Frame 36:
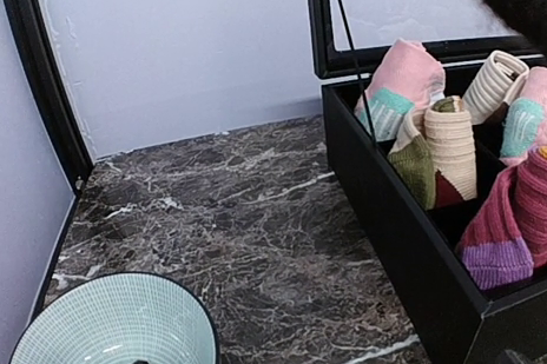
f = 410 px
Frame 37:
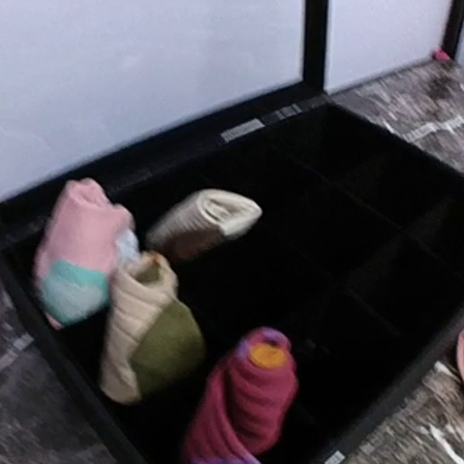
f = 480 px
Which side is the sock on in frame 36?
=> right
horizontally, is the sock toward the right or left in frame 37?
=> left
